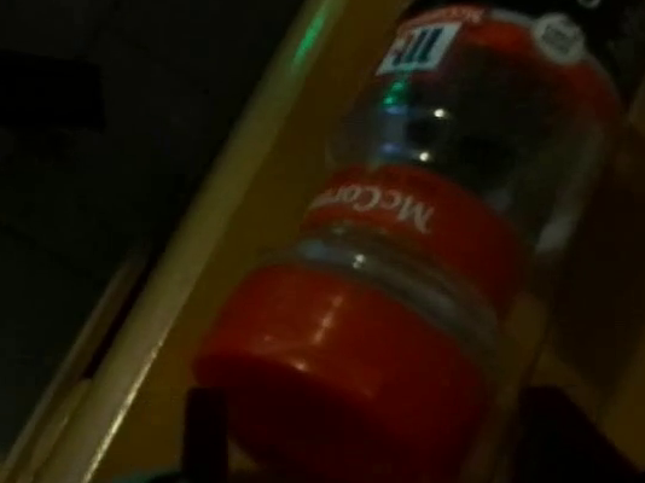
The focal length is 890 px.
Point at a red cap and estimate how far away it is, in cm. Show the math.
Pixel: (350, 383)
Edges: (211, 330), (472, 441)
Size in the image = sqrt((472 - 211)^2 + (441 - 330)^2) = 284 px
Physical size: about 4.7 cm
Distance from the camera = focal length * physical size / size in the image = 890 * 4.7 / 284 = 14.7 cm
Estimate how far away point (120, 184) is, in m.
1.089
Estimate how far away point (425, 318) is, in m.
0.141
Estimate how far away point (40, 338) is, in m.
1.024
